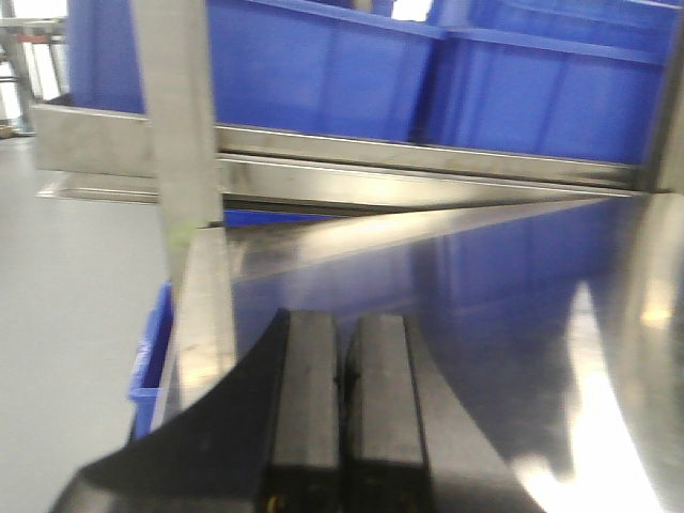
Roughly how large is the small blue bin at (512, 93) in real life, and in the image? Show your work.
Physical size ≈ 29.8 cm
Opposite edges: (435, 83), (653, 112)
Size in pixels = √((653 − 435)² + (112 − 83)²) = 220 px
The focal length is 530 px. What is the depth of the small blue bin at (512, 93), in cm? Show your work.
Distance = focal length × physical size ÷ size in pixels = 530 × 29.8 ÷ 220 = 71.8 cm
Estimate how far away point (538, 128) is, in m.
0.714
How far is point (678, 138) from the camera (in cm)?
70.7
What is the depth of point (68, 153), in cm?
55.7
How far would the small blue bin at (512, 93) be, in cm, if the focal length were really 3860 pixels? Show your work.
Distance = focal length × physical size ÷ size in pixels = 3860 × 29.8 ÷ 220 = 522.9 cm
